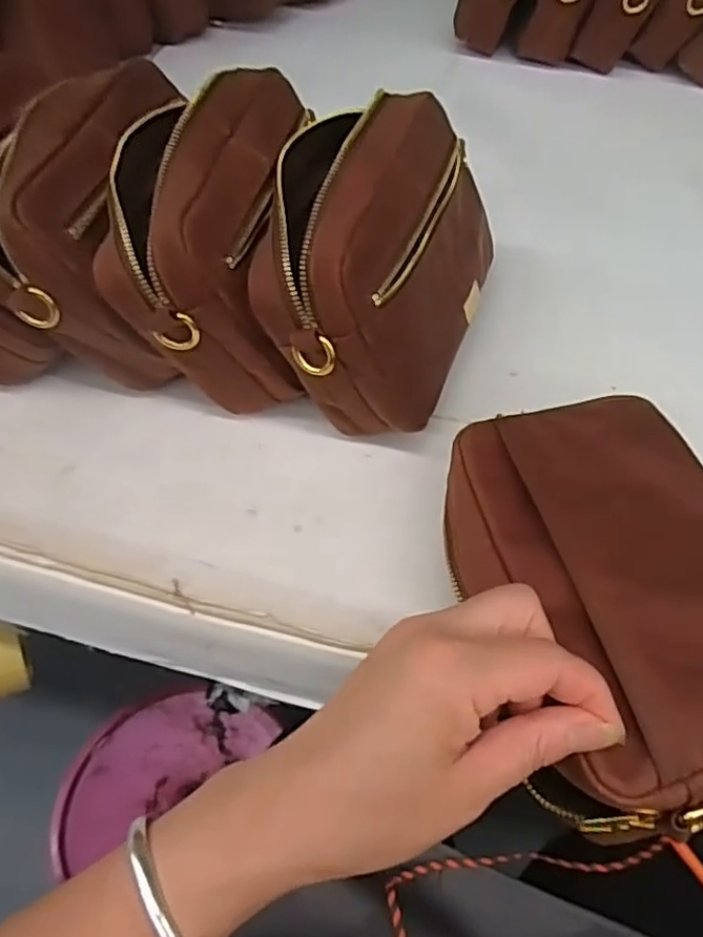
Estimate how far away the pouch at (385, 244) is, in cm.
38.9
